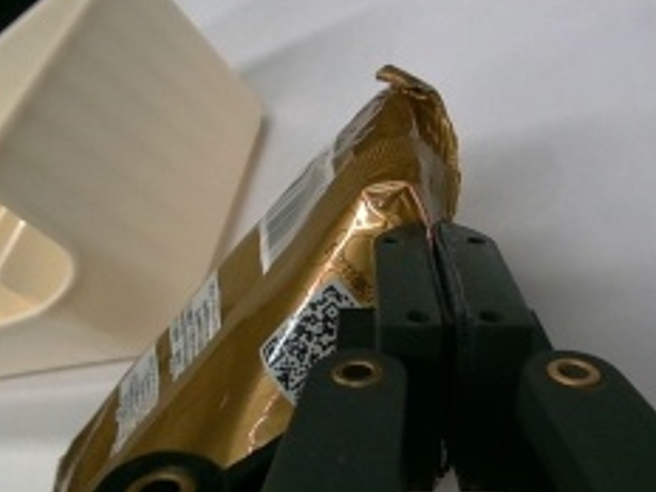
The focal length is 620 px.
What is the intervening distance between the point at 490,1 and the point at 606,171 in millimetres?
101

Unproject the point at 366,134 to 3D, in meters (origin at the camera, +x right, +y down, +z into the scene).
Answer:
(0.008, -0.023, 0.129)

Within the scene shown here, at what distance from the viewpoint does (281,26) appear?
1.095 ft

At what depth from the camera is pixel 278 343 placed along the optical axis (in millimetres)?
113

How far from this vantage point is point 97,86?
211 mm

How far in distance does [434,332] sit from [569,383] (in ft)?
0.059

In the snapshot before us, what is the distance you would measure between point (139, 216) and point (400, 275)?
0.486 feet

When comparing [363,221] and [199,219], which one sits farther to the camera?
[199,219]

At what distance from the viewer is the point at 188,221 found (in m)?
0.235

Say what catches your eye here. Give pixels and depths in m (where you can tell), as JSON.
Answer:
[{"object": "tray", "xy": [131, 94], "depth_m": 0.222}, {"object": "packet", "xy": [202, 337]}]

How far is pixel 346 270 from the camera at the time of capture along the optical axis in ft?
0.361

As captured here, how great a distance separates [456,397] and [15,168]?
15.5 centimetres

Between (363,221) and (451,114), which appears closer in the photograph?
(363,221)

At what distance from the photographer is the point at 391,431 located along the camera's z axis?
0.062 metres

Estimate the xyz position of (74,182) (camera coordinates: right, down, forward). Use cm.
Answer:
(-7.9, -2.0, 20.0)

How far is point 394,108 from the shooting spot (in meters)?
0.130

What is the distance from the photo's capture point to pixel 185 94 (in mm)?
242

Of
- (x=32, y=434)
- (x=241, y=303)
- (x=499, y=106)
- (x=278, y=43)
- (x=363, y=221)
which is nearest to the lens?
(x=363, y=221)
